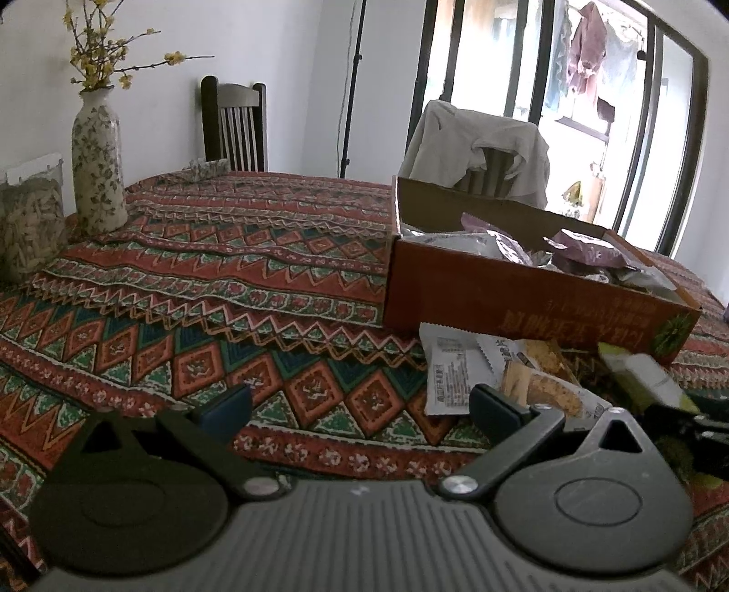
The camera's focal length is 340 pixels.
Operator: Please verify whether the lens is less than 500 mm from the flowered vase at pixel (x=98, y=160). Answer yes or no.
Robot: yes
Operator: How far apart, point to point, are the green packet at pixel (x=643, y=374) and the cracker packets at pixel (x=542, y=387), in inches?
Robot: It's about 4.0 in.
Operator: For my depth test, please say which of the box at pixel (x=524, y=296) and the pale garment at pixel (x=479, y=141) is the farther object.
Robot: the pale garment
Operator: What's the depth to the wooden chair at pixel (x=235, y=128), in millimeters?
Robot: The wooden chair at pixel (x=235, y=128) sits about 855 mm away.
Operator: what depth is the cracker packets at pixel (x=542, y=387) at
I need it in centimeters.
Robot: I'd say 17.1 cm.
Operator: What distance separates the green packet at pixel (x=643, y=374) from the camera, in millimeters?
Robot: Looks like 181 mm.
